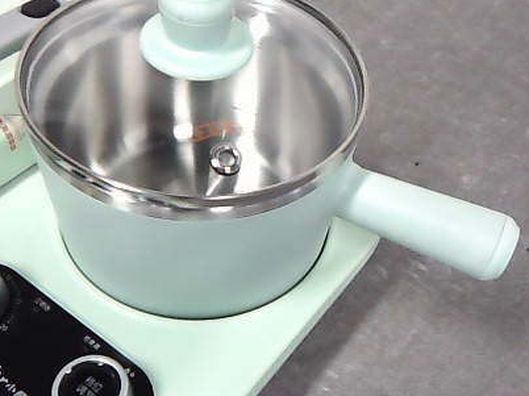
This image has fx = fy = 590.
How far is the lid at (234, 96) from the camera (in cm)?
26.0
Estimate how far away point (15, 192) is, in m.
0.337
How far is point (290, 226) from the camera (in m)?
0.261
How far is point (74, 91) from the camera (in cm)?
27.6
